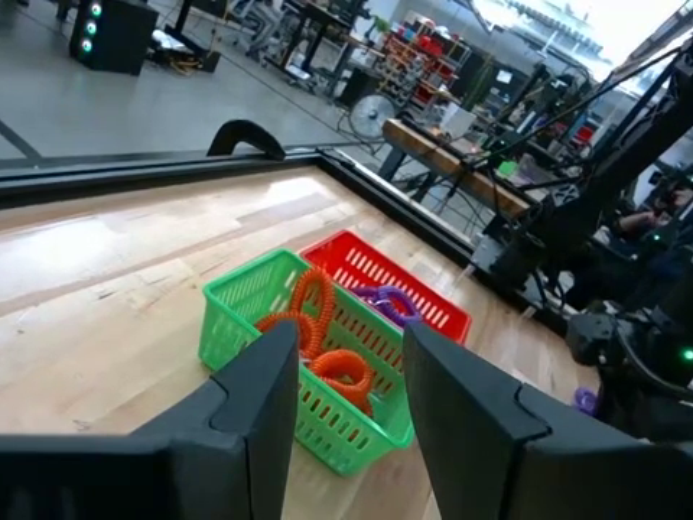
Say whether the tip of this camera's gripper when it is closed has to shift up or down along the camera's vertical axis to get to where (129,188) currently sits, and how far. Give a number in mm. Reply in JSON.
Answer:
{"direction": "up", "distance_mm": 89}

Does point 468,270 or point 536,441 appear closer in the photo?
point 536,441

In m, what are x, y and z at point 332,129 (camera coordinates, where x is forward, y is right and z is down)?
(3.516, -0.109, -0.980)

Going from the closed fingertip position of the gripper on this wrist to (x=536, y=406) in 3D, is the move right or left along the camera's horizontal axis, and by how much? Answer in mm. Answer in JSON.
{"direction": "right", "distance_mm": 24}

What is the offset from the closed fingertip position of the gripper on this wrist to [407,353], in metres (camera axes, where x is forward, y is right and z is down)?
(-0.006, 0.010, 0.000)

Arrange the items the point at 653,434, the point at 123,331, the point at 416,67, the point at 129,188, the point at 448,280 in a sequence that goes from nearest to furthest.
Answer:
the point at 123,331 → the point at 653,434 → the point at 129,188 → the point at 448,280 → the point at 416,67

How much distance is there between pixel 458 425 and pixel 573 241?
68.2cm

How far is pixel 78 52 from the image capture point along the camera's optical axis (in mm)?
2737

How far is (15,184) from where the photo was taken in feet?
1.087

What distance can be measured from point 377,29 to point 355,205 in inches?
130.54

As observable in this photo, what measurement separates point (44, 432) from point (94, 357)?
0.056 meters

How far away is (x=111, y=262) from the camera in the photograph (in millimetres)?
341

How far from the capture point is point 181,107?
303.8 centimetres

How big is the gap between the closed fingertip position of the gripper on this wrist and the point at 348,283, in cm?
35.9

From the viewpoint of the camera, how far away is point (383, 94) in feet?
11.916

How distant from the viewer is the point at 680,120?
0.570 meters

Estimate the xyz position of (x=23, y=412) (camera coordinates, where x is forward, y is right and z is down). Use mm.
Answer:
(219, -160, 75)

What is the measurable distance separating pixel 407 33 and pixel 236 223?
351.7cm

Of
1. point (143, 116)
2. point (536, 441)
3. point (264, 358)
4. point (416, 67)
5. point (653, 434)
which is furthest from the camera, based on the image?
point (416, 67)

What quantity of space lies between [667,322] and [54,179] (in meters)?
0.542

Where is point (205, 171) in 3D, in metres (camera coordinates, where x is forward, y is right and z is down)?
(0.543, -0.167, -0.105)

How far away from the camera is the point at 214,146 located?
671 millimetres

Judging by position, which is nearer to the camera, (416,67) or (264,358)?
(264,358)

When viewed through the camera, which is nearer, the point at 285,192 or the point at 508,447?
the point at 508,447

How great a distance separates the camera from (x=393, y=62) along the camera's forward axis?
11.835ft

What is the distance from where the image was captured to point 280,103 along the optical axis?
402.1cm

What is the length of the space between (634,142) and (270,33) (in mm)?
3860
